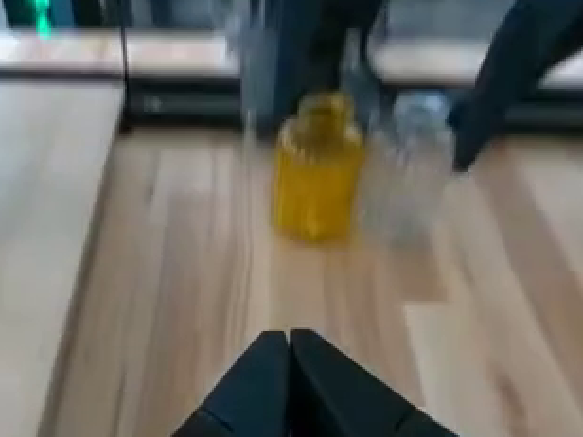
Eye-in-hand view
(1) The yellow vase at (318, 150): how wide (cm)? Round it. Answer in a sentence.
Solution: The true width of the yellow vase at (318, 150) is 6 cm.
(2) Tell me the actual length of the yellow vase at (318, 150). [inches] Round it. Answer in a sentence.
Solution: Measured along its longest side, the yellow vase at (318, 150) is about 4 in.
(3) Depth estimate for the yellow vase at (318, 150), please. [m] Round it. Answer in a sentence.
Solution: The yellow vase at (318, 150) lies at roughly 0.41 m from the camera.
